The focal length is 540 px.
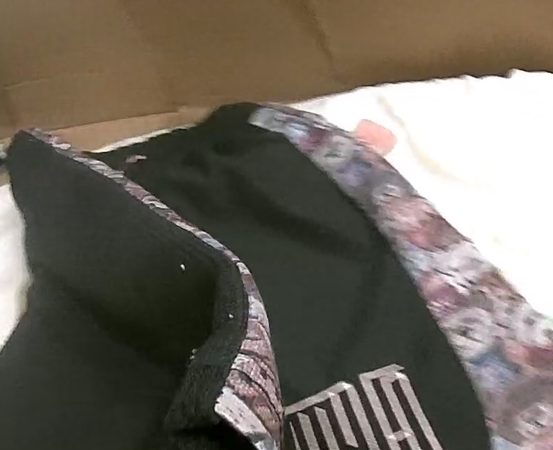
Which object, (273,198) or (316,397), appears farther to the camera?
(273,198)

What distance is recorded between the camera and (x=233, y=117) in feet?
1.580

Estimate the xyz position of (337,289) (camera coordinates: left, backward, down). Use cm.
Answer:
(-3.8, -33.1, 3.9)

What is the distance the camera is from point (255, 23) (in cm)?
52.2

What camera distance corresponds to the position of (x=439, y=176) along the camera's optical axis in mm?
388

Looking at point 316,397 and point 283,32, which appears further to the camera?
point 283,32

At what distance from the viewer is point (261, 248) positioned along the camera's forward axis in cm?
37.7

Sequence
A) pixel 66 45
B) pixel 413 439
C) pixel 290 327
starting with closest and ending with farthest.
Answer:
1. pixel 413 439
2. pixel 290 327
3. pixel 66 45

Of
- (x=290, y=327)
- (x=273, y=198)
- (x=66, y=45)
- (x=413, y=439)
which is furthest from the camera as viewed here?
(x=66, y=45)

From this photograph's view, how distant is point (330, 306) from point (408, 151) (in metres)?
0.165

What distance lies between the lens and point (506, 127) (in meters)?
0.396

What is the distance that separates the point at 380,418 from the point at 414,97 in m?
0.303

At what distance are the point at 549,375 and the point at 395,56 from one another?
345 millimetres

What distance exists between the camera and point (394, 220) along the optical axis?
349mm

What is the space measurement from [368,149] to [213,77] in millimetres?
261

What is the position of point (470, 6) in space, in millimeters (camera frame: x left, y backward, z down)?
(-168, -423, -196)

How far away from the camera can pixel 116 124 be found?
2.228ft

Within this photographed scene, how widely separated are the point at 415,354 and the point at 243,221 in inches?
6.78

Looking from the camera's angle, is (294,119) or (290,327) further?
(294,119)

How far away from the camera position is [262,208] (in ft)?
1.291

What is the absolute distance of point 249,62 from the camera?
56.1 centimetres

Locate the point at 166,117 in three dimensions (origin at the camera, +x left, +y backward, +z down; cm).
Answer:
(13.3, -64.3, -13.4)

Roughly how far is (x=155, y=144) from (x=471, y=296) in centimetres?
32.7
